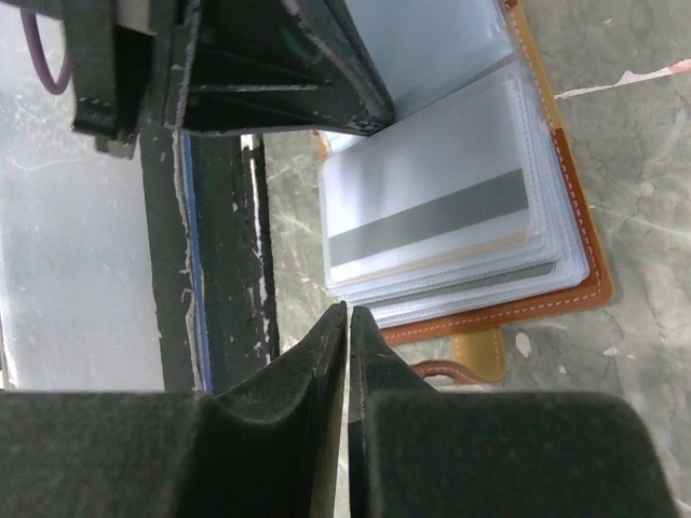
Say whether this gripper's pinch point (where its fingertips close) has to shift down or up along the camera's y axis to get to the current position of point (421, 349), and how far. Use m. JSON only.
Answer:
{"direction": "down", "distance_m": 0.020}

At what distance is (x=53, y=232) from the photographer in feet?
1.504

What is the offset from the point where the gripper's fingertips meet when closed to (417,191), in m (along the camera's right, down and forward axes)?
(0.025, -0.042, 0.020)

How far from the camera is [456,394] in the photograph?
0.033m

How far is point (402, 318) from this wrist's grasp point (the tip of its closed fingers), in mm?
38

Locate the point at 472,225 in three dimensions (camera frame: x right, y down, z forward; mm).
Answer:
(42, -11, 153)

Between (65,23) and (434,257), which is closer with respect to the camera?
(65,23)

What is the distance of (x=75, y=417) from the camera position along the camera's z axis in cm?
3.3

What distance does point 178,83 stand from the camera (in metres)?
0.133

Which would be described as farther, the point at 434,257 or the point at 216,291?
the point at 216,291

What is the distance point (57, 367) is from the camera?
487 millimetres

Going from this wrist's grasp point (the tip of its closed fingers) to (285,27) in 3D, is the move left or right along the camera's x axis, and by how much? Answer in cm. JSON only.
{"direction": "left", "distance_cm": 1.8}

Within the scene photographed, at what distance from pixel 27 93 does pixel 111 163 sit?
0.198 metres

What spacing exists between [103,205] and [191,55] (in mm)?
294

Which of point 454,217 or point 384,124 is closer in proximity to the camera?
point 454,217

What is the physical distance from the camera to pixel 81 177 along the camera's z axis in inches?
15.78

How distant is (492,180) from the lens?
5.88 inches

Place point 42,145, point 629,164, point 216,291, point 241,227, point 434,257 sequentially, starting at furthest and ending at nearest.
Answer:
point 42,145, point 216,291, point 241,227, point 434,257, point 629,164

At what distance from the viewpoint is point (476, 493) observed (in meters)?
0.029

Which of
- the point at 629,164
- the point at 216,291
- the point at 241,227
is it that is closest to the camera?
the point at 629,164

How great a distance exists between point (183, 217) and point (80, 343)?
229 millimetres

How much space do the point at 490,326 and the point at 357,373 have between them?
9.1 centimetres

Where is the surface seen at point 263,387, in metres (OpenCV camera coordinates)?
(-0.014, 0.022, 0.082)

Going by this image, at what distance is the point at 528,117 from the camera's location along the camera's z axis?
0.475 feet

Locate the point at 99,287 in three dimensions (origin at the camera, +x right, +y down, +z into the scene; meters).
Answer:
(-0.204, 0.024, 0.397)

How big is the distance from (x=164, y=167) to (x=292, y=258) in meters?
0.125

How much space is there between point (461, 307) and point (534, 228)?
3.9 centimetres
